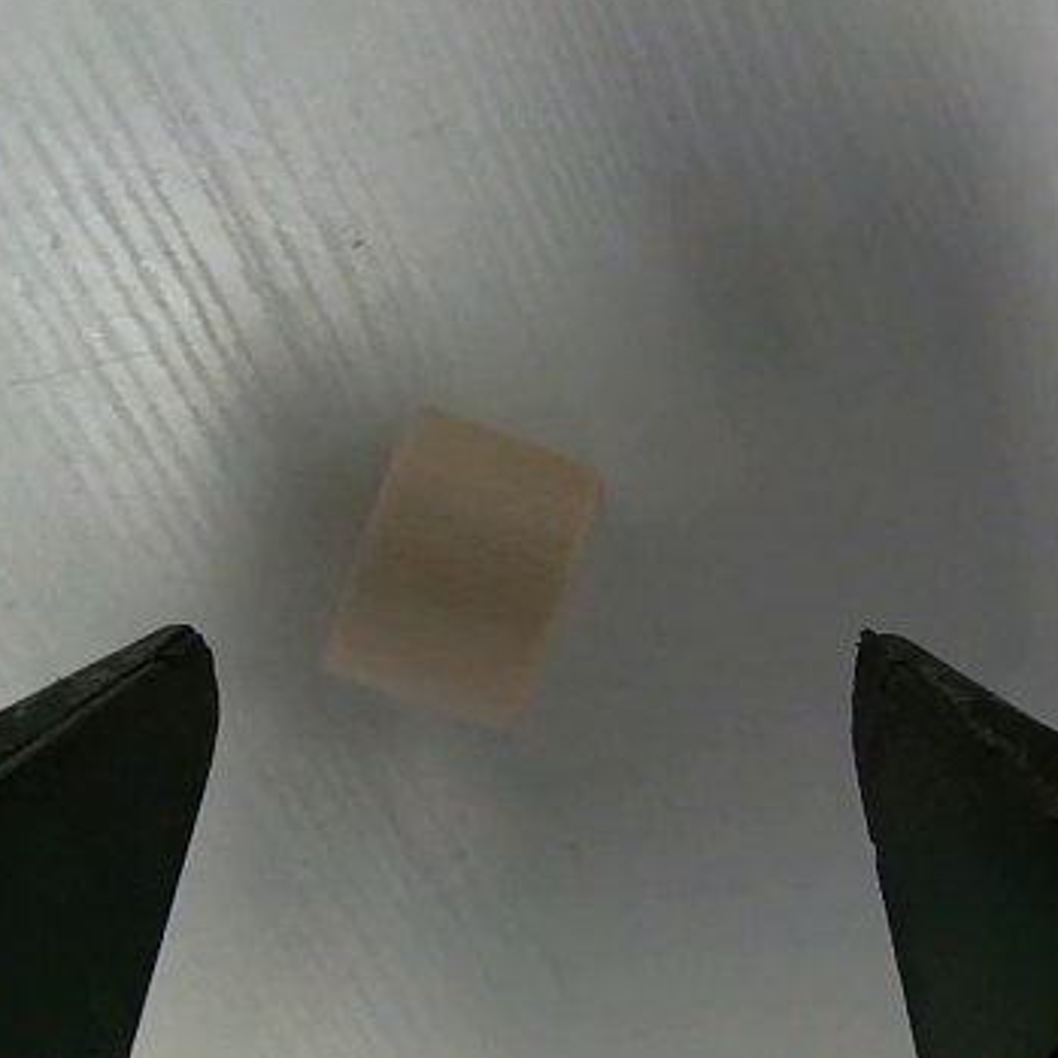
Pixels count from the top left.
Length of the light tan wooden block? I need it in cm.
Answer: Approx. 4.2 centimetres.
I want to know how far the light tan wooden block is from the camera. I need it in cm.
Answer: Approx. 17.0 centimetres.
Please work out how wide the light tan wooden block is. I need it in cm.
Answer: Approx. 2.9 centimetres.
